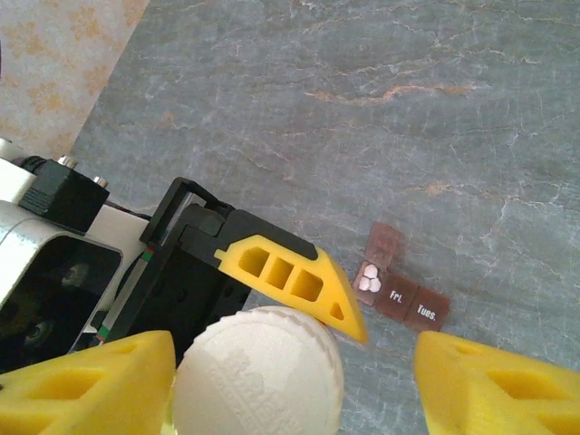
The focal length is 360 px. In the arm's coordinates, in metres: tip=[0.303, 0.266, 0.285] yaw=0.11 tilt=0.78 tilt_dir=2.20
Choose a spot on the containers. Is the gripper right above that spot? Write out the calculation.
Containers: pixel (403, 292)
Where the gripper would land: (295, 347)
Offset right in the picture ≈ -0.011 m, after correcting for the viewing angle (in raw pixels, the point is right of the landing spot)
Offset up in the picture ≈ 0.011 m
Picture right, in the arm's axes = (cos(yaw), sin(yaw)) = (cos(0.11), sin(0.11)) = (0.994, 0.110)
Picture up, in the arm's axes = (-sin(yaw), cos(yaw)) = (-0.110, 0.994)
Move = offset right × picture right + offset up × picture up = -0.011 × (0.994, 0.110) + 0.011 × (-0.110, 0.994) = (-0.012, 0.010) m
New position = tip + move = (0.303, 0.266) + (-0.012, 0.010) = (0.291, 0.276) m
Distance to move = √((-0.012)² + 0.010²) = 0.016 m
Lined up (within 0.02 m)? 0.016 < 0.02, so yes
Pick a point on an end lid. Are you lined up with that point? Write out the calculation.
End lid: pixel (385, 246)
Where the gripper would land: (295, 347)
Offset right in the picture ≈ -0.022 m, after correcting for the viewing angle (in raw pixels, the point is right of the landing spot)
Offset up in the picture ≈ 0.053 m
Picture right, in the arm's axes = (cos(yaw), sin(yaw)) = (cos(0.11), sin(0.11)) = (0.994, 0.110)
Picture up, in the arm's axes = (-sin(yaw), cos(yaw)) = (-0.110, 0.994)
Move = offset right × picture right + offset up × picture up = -0.022 × (0.994, 0.110) + 0.053 × (-0.110, 0.994) = (-0.028, 0.050) m
New position = tip + move = (0.303, 0.266) + (-0.028, 0.050) = (0.275, 0.316) m
Distance to move = √((-0.028)² + 0.050²) = 0.057 m
Lined up (within 0.02 m)? 0.057 ≥ 0.02, so no
